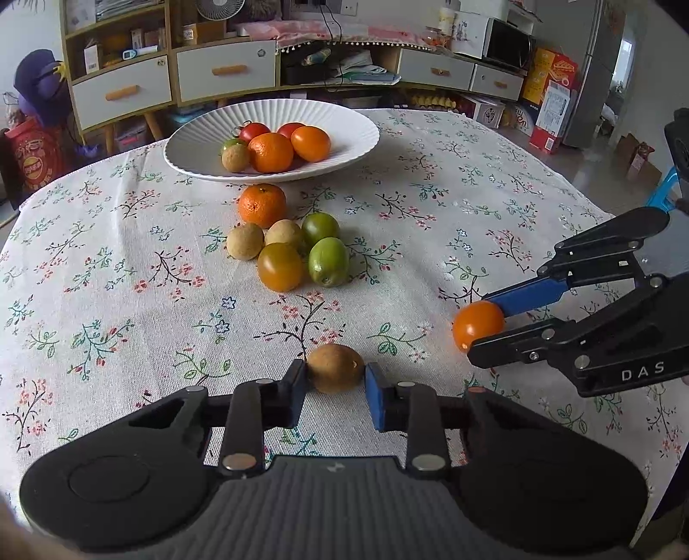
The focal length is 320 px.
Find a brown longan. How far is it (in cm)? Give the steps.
Position in the image: (336, 367)
Edge pixels: (311, 374), (363, 361)
Span in the image = √((363 - 311)² + (374 - 361)²) = 54 px
Real span ≈ 2.7 cm
Distance = focal length × real span / span in the image = 320 × 2.7 / 54 = 16.0 cm
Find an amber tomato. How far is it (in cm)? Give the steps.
Position in the image: (280, 266)
Edge pixels: (257, 272), (306, 262)
Span in the image = √((306 - 257)² + (272 - 262)²) = 50 px
Real span ≈ 3.1 cm
Distance = focal length × real span / span in the image = 320 × 3.1 / 50 = 19.8 cm
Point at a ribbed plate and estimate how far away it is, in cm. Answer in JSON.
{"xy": [344, 129], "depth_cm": 31.4}
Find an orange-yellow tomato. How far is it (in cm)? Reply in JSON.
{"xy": [310, 143], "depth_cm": 26.4}
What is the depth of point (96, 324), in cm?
17.1
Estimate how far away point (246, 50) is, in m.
0.853
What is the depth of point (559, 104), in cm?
124.2
